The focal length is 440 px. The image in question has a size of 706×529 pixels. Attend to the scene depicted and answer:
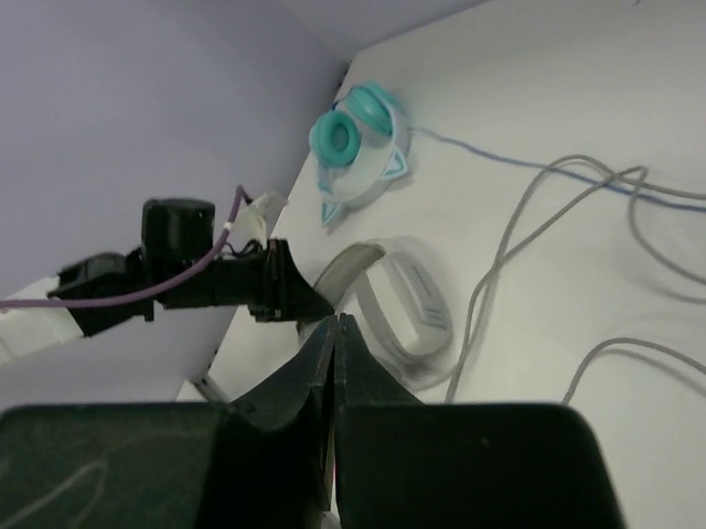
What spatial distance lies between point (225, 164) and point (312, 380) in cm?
79.9

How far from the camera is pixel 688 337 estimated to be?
29.5 cm

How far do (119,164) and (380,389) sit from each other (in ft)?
2.544

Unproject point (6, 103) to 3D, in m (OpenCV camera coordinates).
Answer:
(-0.506, -0.239, 0.626)

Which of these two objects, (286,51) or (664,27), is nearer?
(664,27)

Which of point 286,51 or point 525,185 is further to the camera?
point 286,51

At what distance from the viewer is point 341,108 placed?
0.702 meters

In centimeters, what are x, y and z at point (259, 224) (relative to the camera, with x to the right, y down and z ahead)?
(-11.0, -5.0, 50.6)

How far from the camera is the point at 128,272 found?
418 mm

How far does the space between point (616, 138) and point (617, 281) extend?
0.141 metres

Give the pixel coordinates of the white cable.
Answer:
[482,289]

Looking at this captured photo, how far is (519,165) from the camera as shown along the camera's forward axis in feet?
1.512

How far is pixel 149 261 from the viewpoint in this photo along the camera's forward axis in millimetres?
429

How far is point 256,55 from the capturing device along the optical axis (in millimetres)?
820

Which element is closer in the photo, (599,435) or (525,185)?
(599,435)

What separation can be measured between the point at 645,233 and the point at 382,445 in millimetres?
388

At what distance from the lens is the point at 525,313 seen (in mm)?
390

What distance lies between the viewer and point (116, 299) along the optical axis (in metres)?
0.399
